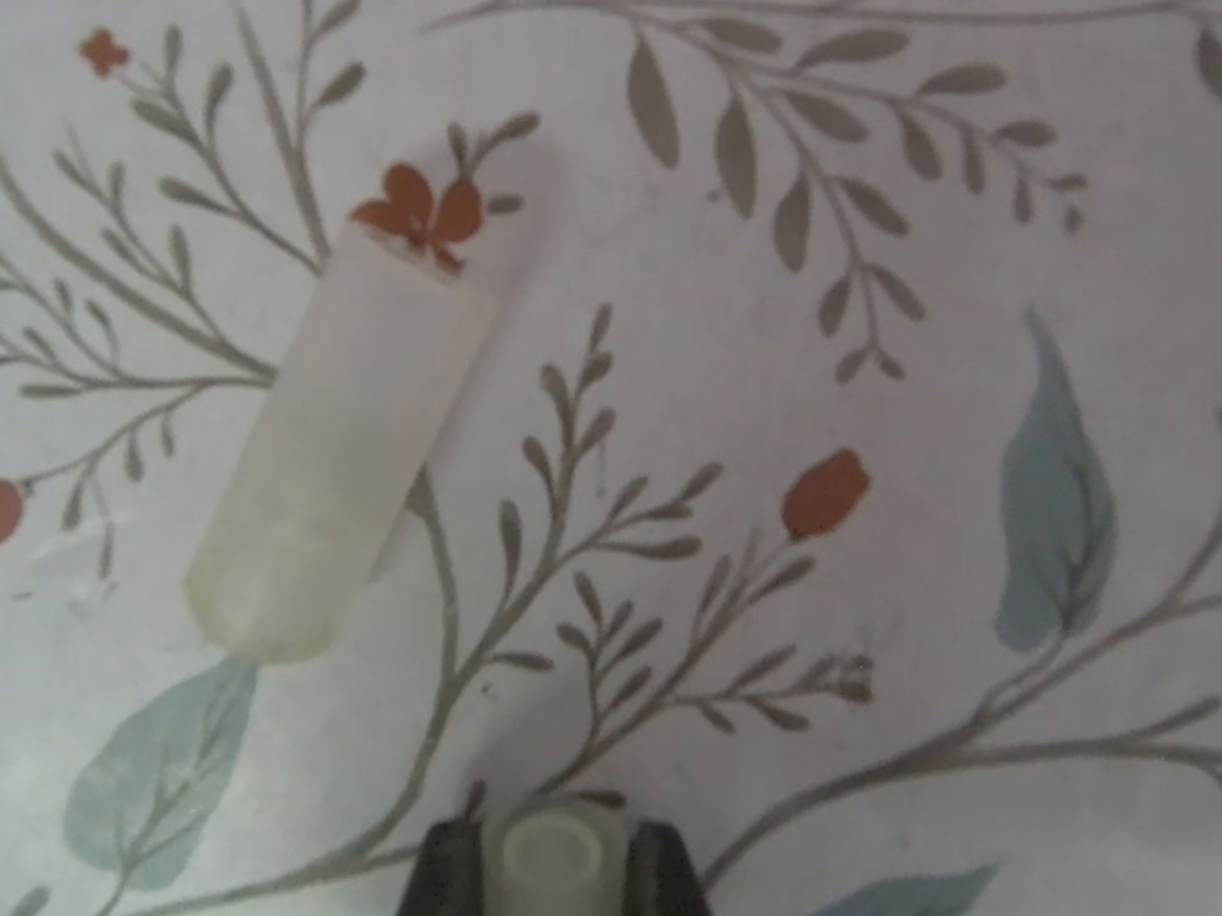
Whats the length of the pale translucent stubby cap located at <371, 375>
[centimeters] 4.3
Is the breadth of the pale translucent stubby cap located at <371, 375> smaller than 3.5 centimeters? yes
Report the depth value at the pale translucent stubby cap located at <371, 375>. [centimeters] 9.0
